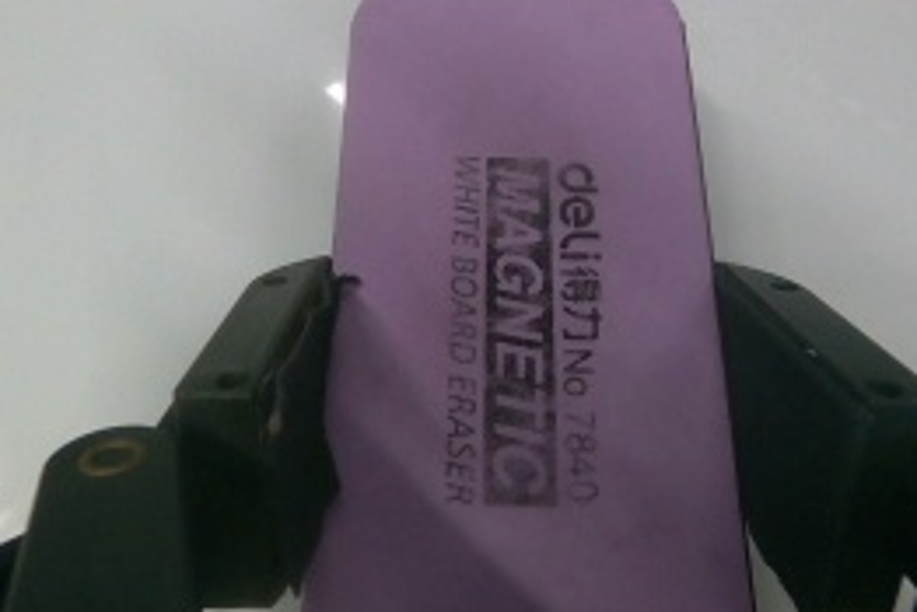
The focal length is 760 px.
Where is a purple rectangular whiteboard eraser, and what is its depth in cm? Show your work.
Position in the image: (530, 575)
Opposite edges: (334, 340), (715, 340)
Size in the image = 715 - 334 = 381 px
Physical size: about 4.2 cm
Depth = focal length * physical size / size in the image = 760 * 4.2 / 381 = 8.4 cm
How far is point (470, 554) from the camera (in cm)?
7.7
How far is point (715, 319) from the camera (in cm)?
8.5
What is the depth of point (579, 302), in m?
0.086
